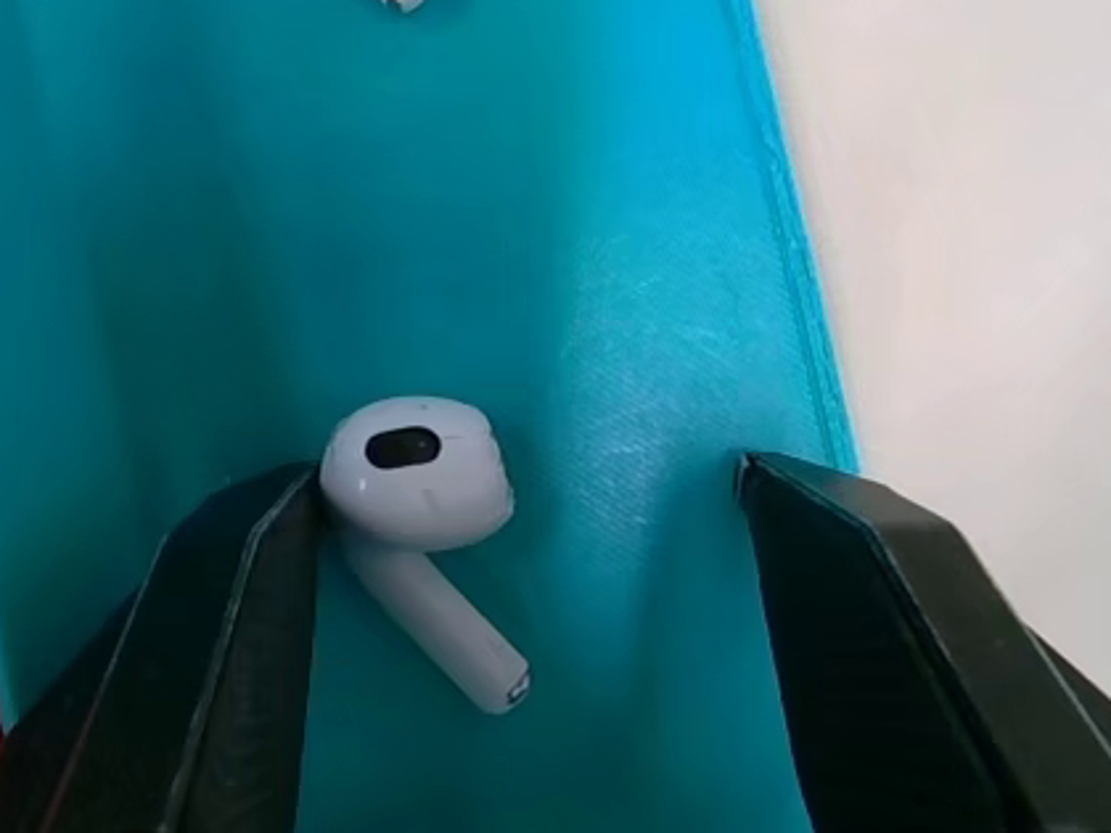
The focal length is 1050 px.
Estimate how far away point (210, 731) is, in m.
0.063
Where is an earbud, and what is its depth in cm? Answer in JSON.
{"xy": [421, 501], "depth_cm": 9.1}
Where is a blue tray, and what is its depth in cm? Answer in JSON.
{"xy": [117, 255], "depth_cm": 9.8}
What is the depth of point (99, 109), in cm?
9.8
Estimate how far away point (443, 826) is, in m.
0.102
